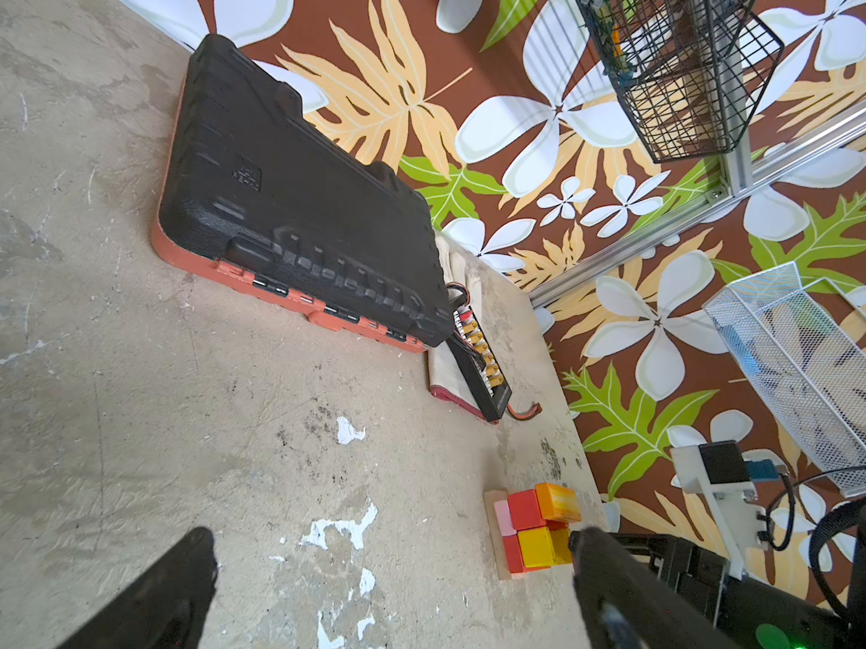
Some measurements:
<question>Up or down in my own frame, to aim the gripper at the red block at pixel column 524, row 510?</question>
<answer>down</answer>
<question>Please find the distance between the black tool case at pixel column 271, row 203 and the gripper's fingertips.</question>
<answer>9.1 inches</answer>
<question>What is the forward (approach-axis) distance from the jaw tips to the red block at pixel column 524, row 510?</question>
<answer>7.5 inches</answer>
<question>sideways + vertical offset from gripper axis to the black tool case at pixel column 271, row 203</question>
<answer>3.2 inches to the left; 1.8 inches up</answer>
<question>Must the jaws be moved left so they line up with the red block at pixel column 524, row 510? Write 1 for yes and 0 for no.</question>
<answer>0</answer>
